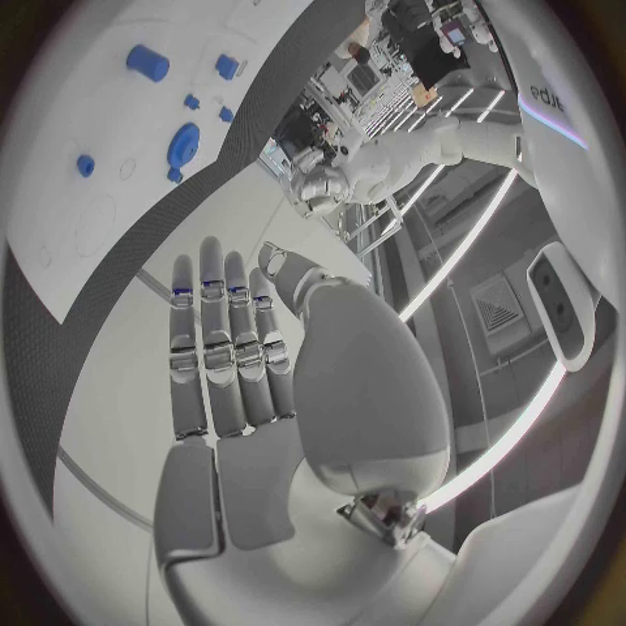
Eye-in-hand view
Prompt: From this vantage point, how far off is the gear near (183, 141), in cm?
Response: The depth is 14.9 cm.

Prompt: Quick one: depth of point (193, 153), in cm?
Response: Its depth is about 18.3 cm.

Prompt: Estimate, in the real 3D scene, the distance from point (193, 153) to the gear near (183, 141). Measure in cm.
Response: Around 3.6 cm, point to point.

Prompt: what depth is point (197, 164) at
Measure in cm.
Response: Point (197, 164) sits about 25.0 cm away.

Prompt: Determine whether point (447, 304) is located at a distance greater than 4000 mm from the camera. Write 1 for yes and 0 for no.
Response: 0

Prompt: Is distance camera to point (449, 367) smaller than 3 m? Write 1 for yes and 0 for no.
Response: 1

